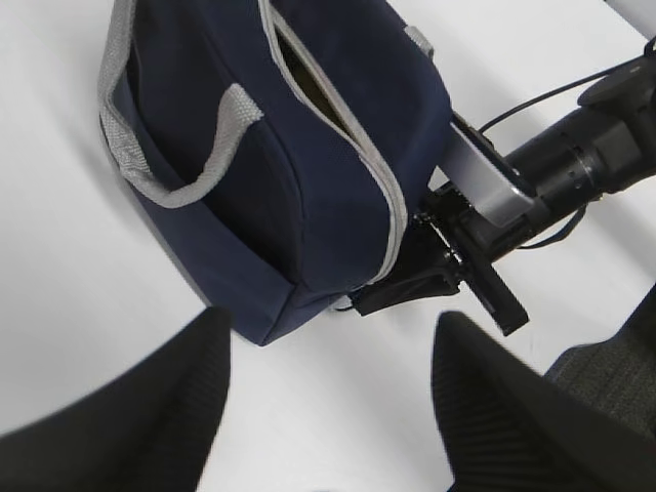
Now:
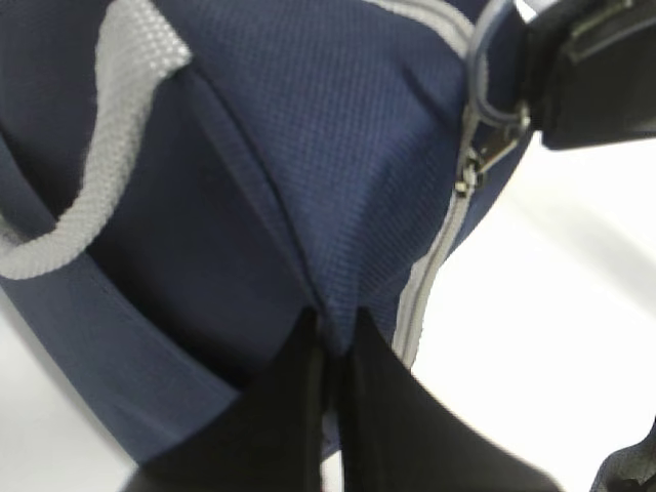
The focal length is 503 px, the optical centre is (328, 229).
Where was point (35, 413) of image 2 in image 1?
[167, 276]
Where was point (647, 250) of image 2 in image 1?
[646, 203]
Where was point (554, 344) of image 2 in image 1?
[531, 270]
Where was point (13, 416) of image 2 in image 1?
[156, 276]
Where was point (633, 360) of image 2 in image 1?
[603, 288]
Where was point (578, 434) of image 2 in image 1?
[536, 333]
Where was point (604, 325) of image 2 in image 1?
[583, 260]
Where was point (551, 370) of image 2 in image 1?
[525, 288]
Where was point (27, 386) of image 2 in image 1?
[163, 261]
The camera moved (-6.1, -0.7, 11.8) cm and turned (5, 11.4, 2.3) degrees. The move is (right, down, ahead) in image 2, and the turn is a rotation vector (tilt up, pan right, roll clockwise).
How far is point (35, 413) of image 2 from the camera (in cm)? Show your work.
Match in image 1: (167, 276)
Lens distortion: small
Without the rotation = (167, 276) rotated by (-5, -11.4, -2.3) degrees = (48, 337)
Shift in y = 337 - 413 = -76 px
Pixels from centre = 337 - 229 = 108 px
Depth = (focal length * move down - pixels from centre * move ahead) / shift = (503 * (-0.7) - 108 * 11.8) / (-76) = (-352.1 - 1274.4) / (-76) = -1626.5 / (-76) = 21.4 cm
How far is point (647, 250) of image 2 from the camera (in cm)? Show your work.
Match in image 1: (646, 203)
Lens distortion: small
Without the rotation = (646, 203) rotated by (-5, -11.4, -2.3) degrees = (519, 238)
Shift in x = 519 - 647 = -128 px
Pixels from centre = 519 - 328 = 191 px
Depth = (focal length * move right - pixels from centre * move ahead) / shift = (503 * (-6.1) - 191 * 11.8) / (-128) = (-3068.3 - 2253.8) / (-128) = -5322.1 / (-128) = 41.6 cm
